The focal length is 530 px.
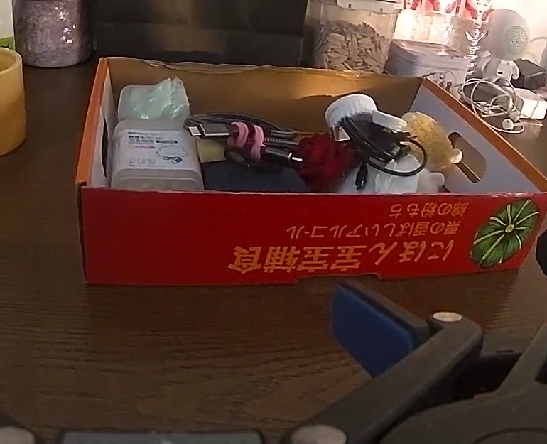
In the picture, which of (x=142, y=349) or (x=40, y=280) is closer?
(x=142, y=349)

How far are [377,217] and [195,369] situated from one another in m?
0.14

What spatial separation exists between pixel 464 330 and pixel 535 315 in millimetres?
296

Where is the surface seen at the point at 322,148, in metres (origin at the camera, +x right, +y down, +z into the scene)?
(0.036, -0.053, 0.382)

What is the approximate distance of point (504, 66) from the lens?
0.77 metres

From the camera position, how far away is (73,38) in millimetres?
593

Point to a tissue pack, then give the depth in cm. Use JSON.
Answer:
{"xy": [154, 155], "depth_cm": 36.0}

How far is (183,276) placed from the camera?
0.31m

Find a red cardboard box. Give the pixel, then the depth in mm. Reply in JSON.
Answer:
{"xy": [310, 244], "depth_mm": 316}

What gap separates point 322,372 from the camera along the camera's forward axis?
0.28 metres

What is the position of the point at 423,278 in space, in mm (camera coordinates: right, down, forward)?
(106, 41, 361)

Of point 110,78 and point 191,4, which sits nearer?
point 110,78

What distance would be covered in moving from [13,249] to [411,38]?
62.1 cm

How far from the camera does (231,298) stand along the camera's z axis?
1.045ft

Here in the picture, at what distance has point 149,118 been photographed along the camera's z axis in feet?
1.36

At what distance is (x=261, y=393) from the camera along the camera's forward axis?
0.26 meters

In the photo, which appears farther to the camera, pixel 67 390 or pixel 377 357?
pixel 67 390

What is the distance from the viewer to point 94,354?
264mm

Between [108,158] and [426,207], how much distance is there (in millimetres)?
221
